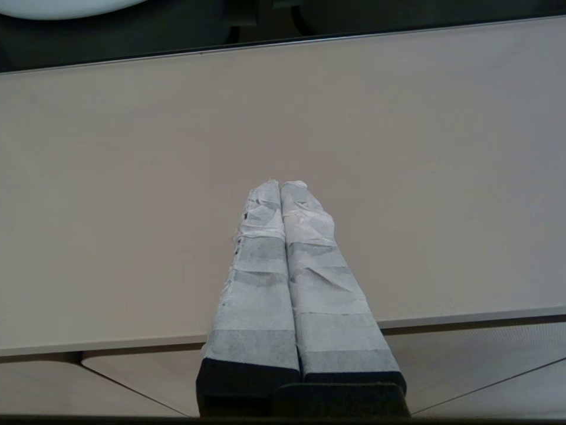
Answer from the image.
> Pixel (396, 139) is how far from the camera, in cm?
30.8 cm
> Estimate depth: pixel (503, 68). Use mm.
355 mm
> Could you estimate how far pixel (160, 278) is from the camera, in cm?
24.3 cm
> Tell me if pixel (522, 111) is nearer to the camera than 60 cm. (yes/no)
yes
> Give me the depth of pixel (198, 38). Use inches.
14.9 in
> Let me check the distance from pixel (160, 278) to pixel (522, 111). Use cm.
30.8 cm
